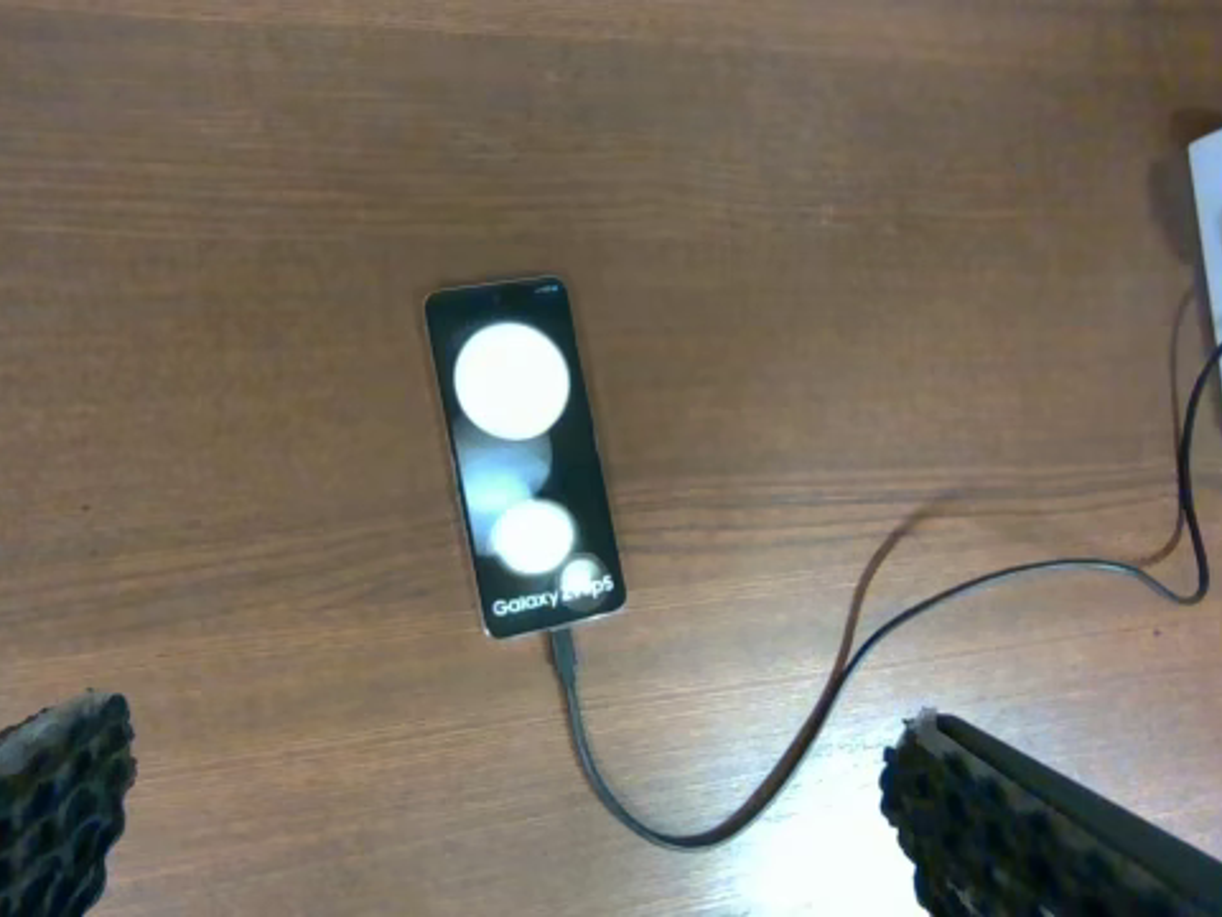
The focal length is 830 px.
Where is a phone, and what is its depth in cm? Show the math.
Position in the image: (530, 480)
Edges: (491, 283), (558, 626)
Size in pixels = √((558 − 491)² + (626 − 283)²) = 349 px
Physical size ≈ 16.7 cm
Distance from the camera = focal length × physical size / size in pixels = 830 × 16.7 / 349 = 39.7 cm
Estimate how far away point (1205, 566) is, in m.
0.503
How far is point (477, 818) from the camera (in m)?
0.380
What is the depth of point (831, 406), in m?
0.448
